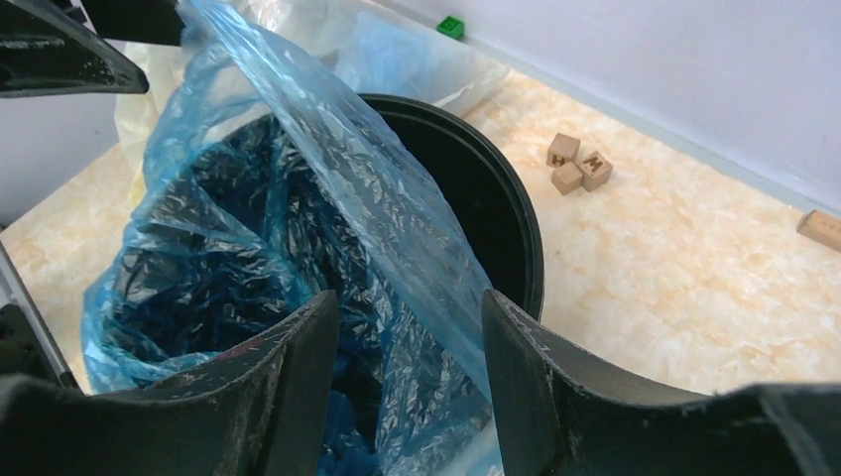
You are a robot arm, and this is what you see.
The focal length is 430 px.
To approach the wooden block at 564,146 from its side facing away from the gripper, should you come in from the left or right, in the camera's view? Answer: right
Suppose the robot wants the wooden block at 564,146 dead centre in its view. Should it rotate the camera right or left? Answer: right
